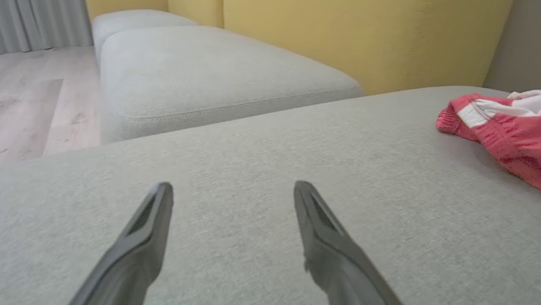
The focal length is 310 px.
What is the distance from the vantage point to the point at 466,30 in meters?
0.706

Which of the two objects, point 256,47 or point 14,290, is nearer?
point 14,290

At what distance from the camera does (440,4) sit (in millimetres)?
660

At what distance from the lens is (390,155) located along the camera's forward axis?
0.979ft

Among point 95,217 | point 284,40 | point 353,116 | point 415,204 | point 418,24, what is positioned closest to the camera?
point 95,217

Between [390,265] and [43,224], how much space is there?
228mm

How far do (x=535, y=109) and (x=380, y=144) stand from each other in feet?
0.410

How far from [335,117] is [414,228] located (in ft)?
0.685

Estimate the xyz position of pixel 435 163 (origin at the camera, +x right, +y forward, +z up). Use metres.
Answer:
(0.145, 0.290, -0.010)

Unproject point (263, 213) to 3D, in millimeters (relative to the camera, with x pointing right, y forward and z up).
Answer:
(-5, 215, -43)

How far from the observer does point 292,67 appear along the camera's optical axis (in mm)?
719

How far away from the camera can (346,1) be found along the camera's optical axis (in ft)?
2.676

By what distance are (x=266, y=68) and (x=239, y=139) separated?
1.299 feet

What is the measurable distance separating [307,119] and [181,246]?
24.9cm

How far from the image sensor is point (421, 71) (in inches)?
28.40

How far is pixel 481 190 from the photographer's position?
0.840ft

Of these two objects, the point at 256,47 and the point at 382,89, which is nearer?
the point at 382,89

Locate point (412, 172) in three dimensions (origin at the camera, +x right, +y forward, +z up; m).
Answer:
(0.118, 0.274, -0.017)

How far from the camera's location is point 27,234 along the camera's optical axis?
18.6 cm

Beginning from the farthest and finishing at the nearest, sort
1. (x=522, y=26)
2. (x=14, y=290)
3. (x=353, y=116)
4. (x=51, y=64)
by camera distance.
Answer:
(x=51, y=64)
(x=522, y=26)
(x=353, y=116)
(x=14, y=290)

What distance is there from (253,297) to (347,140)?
0.678 ft

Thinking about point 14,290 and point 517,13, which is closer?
point 14,290

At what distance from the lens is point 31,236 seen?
0.604ft
